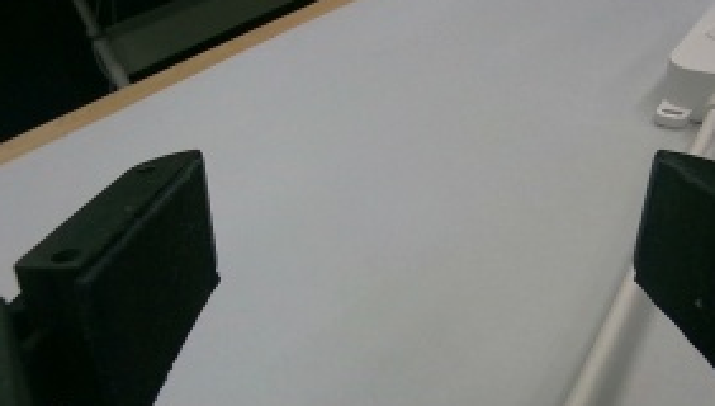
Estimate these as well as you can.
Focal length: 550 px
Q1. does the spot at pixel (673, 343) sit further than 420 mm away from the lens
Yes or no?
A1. no

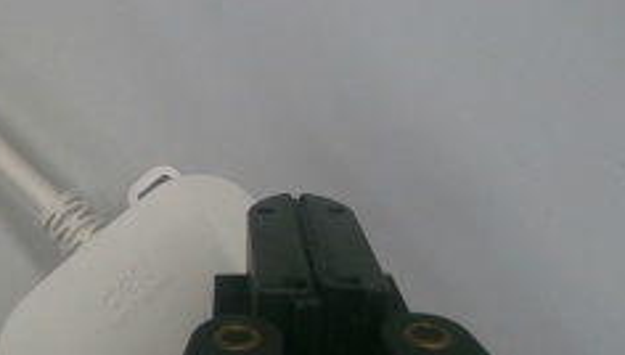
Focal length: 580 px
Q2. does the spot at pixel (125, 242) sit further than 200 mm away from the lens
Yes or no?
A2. no

